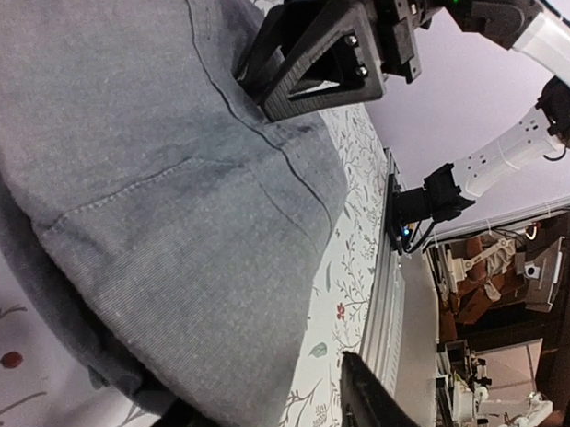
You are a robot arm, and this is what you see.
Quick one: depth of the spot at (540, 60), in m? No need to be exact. 0.21 meters
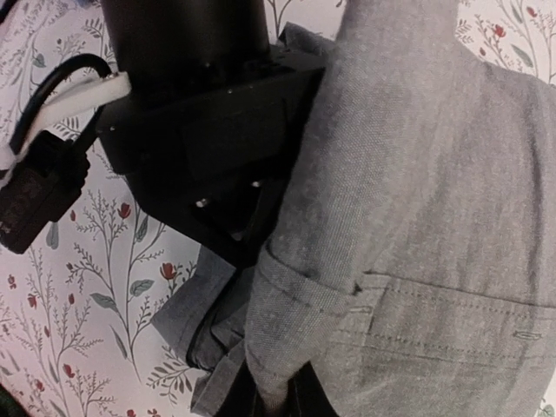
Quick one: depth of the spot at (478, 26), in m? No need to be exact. 0.16 meters
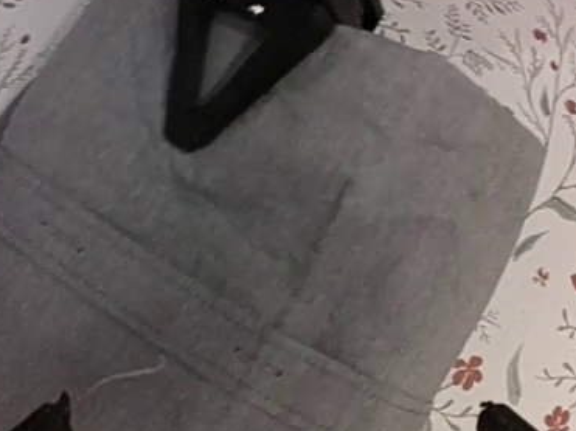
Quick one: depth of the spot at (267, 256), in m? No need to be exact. 0.20 meters
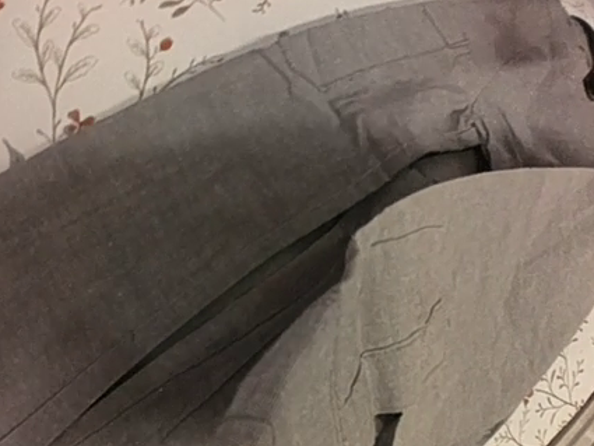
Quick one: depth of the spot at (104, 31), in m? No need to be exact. 0.20 meters
